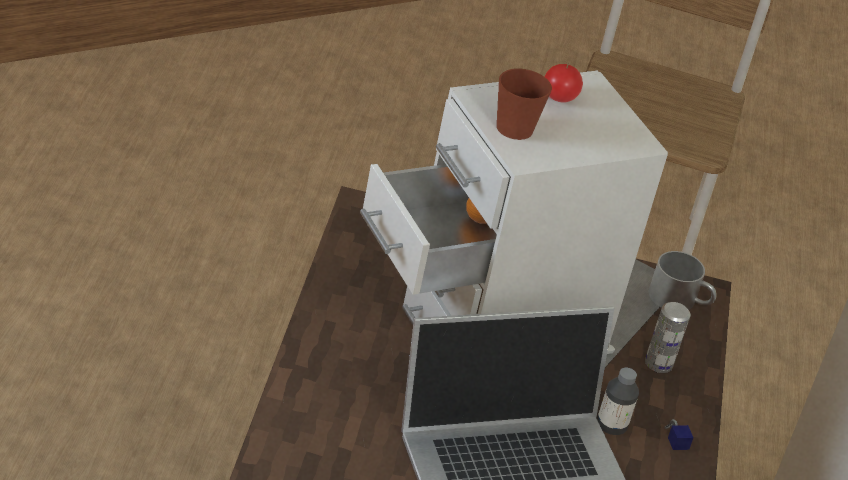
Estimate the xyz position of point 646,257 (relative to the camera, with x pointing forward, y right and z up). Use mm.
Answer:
(5169, 631, -50)

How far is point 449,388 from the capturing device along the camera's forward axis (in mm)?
3078

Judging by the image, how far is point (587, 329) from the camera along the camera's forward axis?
310.9 cm

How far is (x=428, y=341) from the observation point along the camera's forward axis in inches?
118.98

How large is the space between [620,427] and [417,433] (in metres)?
0.364

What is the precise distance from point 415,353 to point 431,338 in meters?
0.037

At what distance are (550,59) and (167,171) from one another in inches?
56.47

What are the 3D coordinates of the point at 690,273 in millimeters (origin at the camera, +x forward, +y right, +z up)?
(3519, 514, -65)

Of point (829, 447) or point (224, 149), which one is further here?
point (224, 149)

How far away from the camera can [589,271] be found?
3.127 metres

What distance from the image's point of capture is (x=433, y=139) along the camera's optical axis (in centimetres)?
544.8

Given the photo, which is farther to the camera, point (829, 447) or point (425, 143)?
point (425, 143)

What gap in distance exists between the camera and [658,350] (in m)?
3.305

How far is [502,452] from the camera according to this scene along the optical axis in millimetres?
3093

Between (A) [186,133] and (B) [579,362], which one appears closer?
(B) [579,362]

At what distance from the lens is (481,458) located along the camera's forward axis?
120.95 inches

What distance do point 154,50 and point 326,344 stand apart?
99.55 inches
